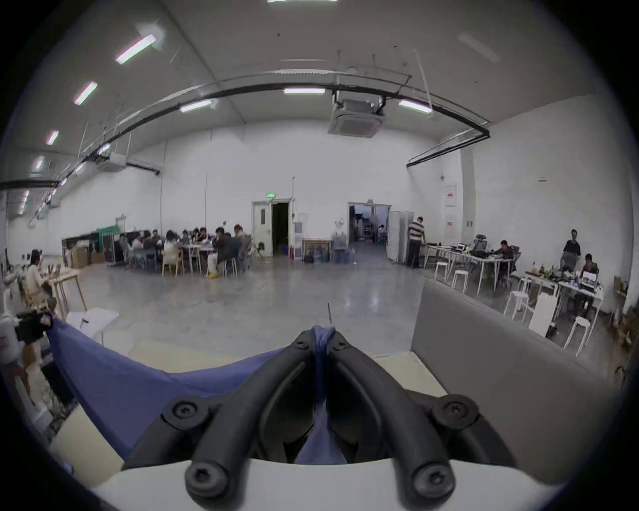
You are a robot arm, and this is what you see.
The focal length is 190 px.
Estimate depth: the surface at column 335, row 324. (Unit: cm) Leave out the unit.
242.6
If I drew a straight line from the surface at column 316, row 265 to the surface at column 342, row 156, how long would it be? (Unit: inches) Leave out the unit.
164.8
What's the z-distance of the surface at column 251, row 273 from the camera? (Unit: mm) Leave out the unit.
4822
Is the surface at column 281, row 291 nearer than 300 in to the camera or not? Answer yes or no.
Yes
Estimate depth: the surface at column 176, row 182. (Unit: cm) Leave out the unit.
607.9
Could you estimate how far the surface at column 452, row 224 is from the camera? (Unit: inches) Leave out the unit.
249.6
